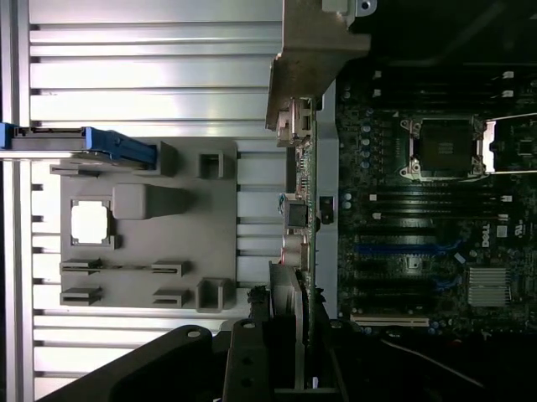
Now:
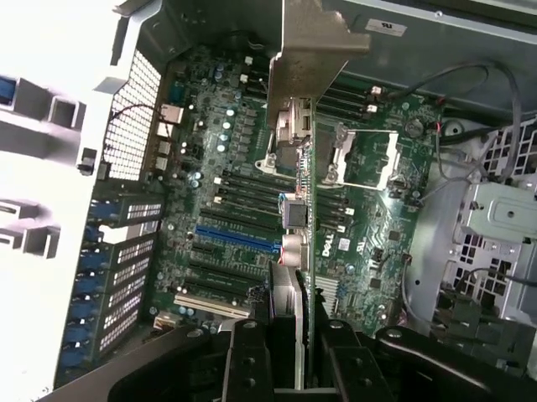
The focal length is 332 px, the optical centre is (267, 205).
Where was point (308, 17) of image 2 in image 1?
moved
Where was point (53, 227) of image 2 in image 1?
[212, 278]
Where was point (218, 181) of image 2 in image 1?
[374, 197]
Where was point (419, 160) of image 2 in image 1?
out of view
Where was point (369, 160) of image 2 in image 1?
[508, 144]
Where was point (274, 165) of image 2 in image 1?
[419, 170]
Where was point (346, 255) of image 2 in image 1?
[507, 242]
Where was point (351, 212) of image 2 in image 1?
[510, 198]
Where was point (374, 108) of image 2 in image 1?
[511, 93]
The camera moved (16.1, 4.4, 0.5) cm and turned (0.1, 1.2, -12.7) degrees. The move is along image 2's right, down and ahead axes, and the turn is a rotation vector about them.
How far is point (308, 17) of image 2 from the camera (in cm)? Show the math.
Match in image 1: it moved, so can't triangulate
Depth ≈ 8.9 cm
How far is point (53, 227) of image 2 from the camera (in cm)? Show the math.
Match in image 1: (212, 278)
Lens distortion: small
Without the rotation = (212, 278) rotated by (-0.1, -1.2, 12.7) degrees = (190, 264)
Parallax in x = 190 - 53 = 137 px
Pixels from centre = 190 - 267 = -77 px
Depth = (focal length · move right - pixels from centre · move ahead) / parallax = (332 · 16.1 - (-77) · 0.5) / 137 = (5345.2 - (-38.5)) / 137 = 5383.7 / 137 = 39.3 cm
